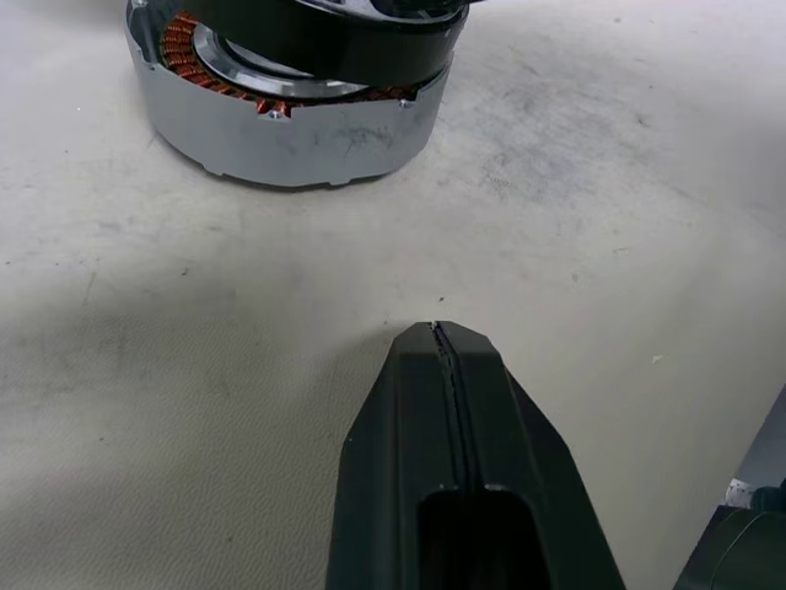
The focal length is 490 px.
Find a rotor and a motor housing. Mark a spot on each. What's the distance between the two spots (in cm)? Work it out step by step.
Rotor: pixel (344, 43), depth ≈ 10.1 cm
Motor housing: pixel (283, 135), depth ≈ 11.3 cm
Offset in the image plane ≈ 2.2 cm
Depth offset = 11.3 − 10.1 = 1.2 cm
Total distance = √(offset in the image plane² + depth offset²) = √(2.2² + 1.2²) = 2.5 cm
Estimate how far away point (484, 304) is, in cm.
12.0
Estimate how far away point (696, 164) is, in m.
0.172
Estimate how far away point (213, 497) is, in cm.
8.4
